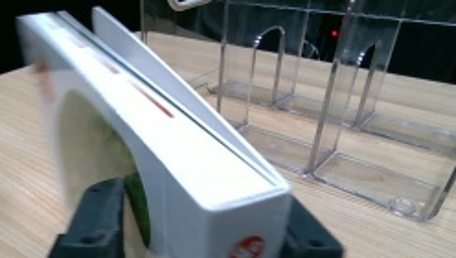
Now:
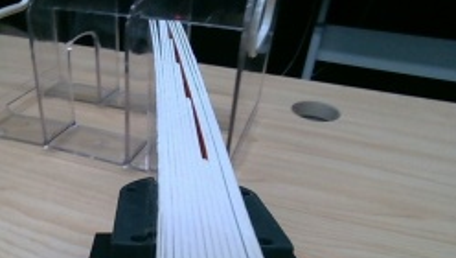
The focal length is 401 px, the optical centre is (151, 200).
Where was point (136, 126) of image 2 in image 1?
[325, 135]
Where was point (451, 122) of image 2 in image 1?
out of view
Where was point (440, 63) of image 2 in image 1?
out of view
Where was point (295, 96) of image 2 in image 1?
out of view
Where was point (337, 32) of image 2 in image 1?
out of view
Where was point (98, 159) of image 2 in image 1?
[271, 164]
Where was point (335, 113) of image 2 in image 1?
out of view
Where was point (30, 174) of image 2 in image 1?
hidden
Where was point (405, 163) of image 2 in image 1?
out of view
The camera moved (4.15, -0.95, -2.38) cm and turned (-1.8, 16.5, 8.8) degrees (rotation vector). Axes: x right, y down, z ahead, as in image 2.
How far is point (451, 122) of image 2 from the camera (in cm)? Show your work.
Same point in image 1: out of view, so can't triangulate
Depth by eye ≈ 40.6 cm
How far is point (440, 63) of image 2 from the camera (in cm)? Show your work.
Same point in image 1: out of view, so can't triangulate
Depth by eye ≈ 149.7 cm
